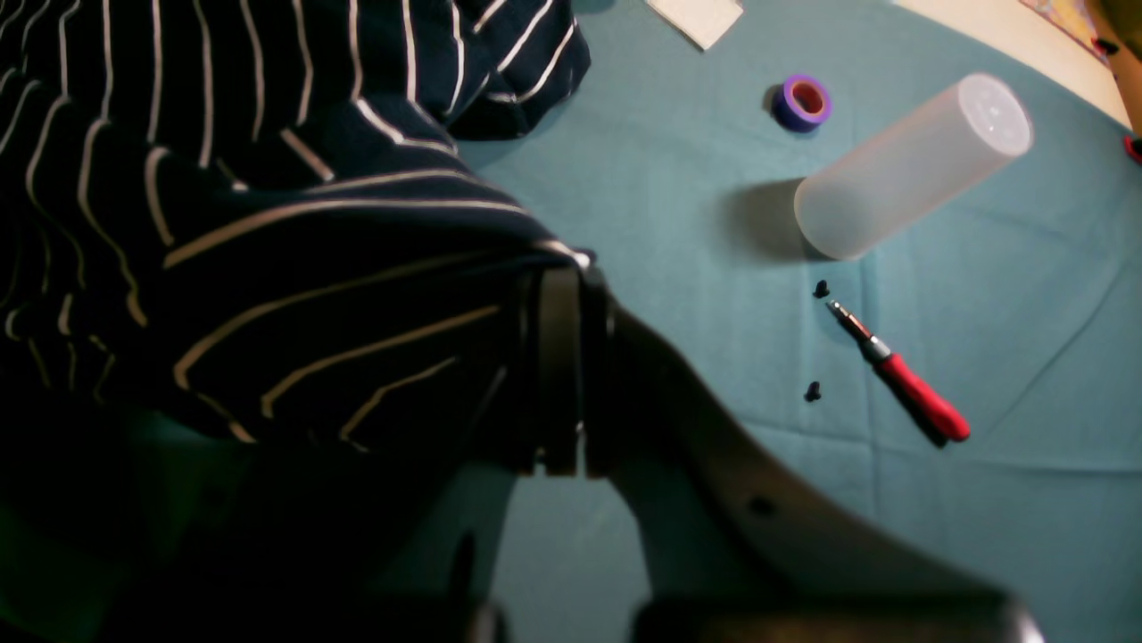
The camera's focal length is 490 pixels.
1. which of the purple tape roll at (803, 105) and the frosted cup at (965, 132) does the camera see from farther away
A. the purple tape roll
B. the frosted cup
A.
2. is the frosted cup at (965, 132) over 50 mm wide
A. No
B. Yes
B.
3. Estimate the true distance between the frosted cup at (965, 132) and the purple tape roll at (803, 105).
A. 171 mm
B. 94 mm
A.
